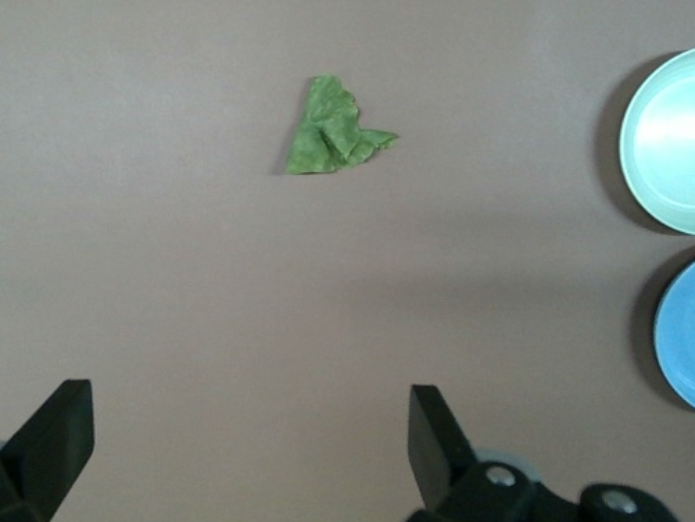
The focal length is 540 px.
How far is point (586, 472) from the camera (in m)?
0.609
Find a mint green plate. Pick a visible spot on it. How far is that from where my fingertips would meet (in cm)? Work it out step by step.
Where the fingertips would meet: pixel (252, 410), depth: about 16.4 cm
Mint green plate: pixel (674, 118), depth: about 56.4 cm
Forward = object depth - fingertip depth = 56.4 - 16.4 = 40.0 cm
Right of the fingertips: about 42.2 cm
Down from the fingertips: about -15.6 cm
Distance = sqrt(forward^2 + right^2 + down^2) = sqrt(40.0^2 + 42.2^2 + (-15.6)^2) = 60.2 cm
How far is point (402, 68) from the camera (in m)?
0.581
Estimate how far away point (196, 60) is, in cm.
58.9
